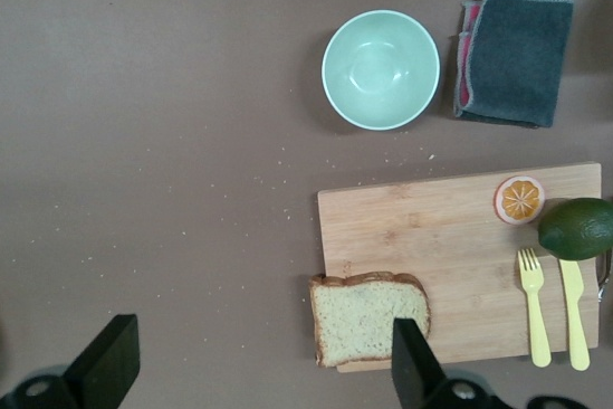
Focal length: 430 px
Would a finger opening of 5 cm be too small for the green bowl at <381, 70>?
yes
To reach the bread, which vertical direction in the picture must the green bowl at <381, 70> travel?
down
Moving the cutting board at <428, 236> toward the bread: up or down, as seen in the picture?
down
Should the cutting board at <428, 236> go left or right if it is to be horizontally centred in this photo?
left
